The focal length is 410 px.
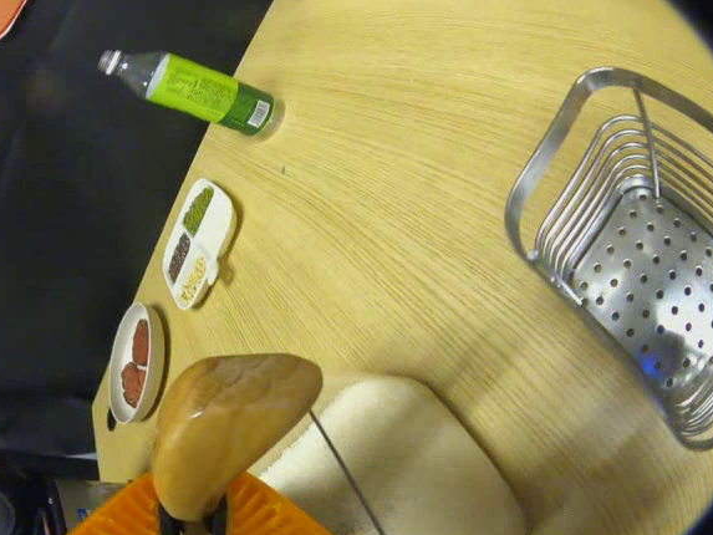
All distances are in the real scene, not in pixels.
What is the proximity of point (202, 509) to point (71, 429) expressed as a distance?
3.508 ft

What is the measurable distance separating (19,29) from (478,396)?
28.31 inches

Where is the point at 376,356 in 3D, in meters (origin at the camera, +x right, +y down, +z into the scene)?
(0.016, 0.065, 0.263)

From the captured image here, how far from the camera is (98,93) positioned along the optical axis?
470mm

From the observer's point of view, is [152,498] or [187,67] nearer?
[152,498]

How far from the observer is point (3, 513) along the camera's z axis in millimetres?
219

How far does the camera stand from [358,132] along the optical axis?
1.081 feet

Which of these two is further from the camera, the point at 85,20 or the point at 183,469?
the point at 85,20

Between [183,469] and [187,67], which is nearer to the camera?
[183,469]

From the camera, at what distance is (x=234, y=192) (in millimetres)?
474

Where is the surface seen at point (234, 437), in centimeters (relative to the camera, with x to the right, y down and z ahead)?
(-2.6, 4.5, 8.4)

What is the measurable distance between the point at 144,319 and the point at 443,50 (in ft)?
1.893

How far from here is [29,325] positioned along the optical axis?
0.587 m

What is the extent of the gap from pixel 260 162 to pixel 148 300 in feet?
1.211

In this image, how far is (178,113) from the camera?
0.564 m

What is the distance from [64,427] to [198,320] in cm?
74.5

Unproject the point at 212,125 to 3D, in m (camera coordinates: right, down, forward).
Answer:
(-0.216, -0.269, 0.593)

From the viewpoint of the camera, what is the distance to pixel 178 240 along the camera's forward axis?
1.723 feet

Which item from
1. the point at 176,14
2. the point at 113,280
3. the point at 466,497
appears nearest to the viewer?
the point at 466,497

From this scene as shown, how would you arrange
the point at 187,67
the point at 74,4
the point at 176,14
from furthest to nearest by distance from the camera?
the point at 176,14
the point at 74,4
the point at 187,67

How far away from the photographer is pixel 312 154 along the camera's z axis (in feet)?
1.218

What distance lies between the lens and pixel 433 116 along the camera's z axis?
27.3cm

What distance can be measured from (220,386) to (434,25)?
1.109 feet
